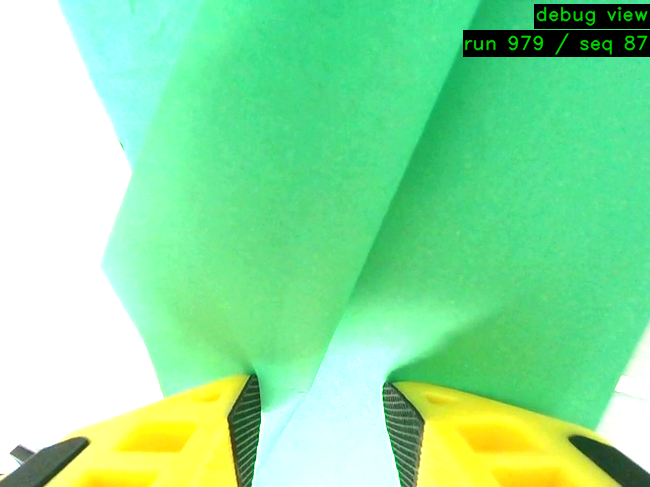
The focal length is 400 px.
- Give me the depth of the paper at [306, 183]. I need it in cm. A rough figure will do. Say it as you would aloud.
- seven centimetres
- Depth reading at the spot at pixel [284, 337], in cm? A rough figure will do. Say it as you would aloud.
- nine centimetres
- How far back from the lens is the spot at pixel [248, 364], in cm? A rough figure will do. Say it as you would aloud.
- ten centimetres
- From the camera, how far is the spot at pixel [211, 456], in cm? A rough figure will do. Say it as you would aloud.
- six centimetres
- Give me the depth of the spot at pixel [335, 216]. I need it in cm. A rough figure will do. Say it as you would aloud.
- seven centimetres
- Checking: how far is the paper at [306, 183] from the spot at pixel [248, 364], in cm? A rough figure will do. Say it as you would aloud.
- five centimetres
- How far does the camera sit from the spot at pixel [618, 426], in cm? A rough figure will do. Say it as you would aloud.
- seven centimetres
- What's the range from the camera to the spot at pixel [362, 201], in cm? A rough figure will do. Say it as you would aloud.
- six centimetres
